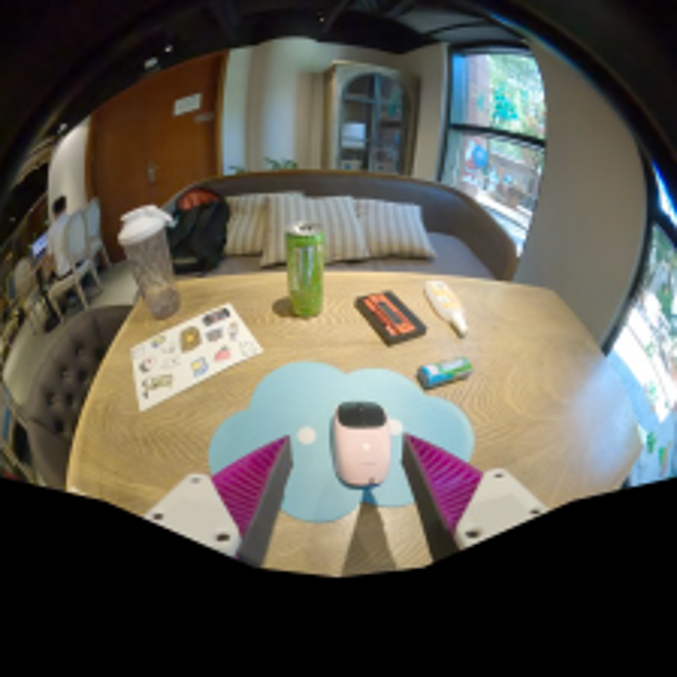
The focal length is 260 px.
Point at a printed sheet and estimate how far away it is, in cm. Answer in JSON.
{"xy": [194, 352], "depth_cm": 37.3}
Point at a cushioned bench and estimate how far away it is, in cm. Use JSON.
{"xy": [364, 225], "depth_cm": 118.1}
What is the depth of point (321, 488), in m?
0.244
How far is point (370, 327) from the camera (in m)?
0.436
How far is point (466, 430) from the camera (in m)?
0.298
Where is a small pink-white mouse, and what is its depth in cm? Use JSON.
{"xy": [364, 448], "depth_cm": 24.8}
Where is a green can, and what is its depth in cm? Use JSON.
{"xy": [306, 270], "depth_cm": 38.5}
